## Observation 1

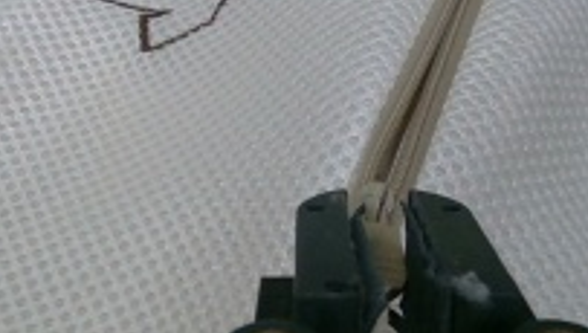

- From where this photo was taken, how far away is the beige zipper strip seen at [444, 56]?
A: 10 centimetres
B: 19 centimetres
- B
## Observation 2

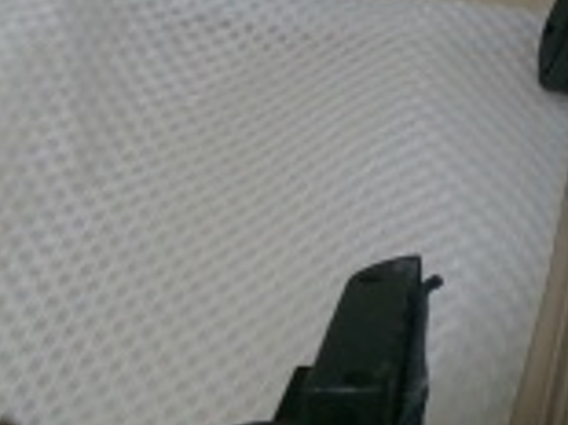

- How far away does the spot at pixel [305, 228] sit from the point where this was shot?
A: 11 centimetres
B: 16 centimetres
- B
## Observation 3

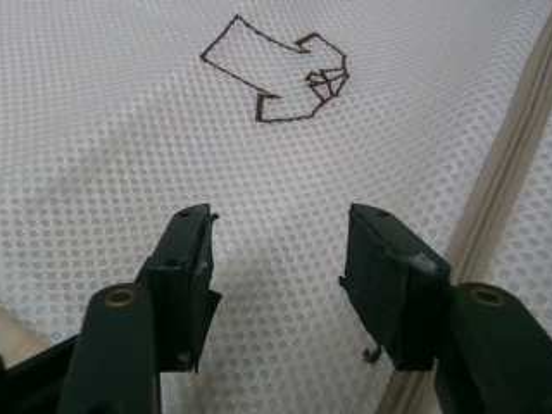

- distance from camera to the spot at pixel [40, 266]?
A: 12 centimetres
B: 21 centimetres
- A
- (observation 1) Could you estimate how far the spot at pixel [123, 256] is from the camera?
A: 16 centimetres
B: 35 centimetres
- A
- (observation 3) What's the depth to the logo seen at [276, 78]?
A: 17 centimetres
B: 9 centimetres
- A
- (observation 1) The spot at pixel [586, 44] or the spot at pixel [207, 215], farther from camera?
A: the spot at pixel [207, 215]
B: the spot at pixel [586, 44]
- B
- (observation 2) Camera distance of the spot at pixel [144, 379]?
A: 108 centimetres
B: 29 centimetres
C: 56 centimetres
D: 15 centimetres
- D
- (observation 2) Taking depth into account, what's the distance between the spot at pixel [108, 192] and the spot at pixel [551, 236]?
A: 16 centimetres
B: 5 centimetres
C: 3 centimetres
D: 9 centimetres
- D
